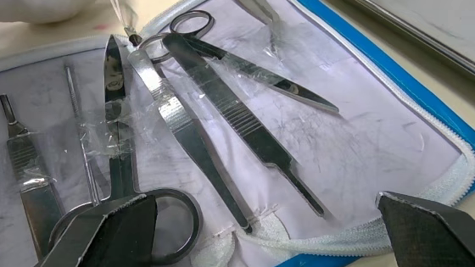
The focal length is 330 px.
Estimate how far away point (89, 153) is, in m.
0.12
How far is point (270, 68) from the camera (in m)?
0.14
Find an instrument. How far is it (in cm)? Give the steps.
Position in the image: (37, 192)
Opposite edges: (16, 178), (47, 170)
Apparent size = √((47 − 16)² + (178 − 170)²) = 32 px
Real size ≈ 1.1 cm
Depth = focal length × real size / apparent size = 330 × 1.1 / 32 = 11.3 cm
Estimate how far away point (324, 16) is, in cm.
16.6
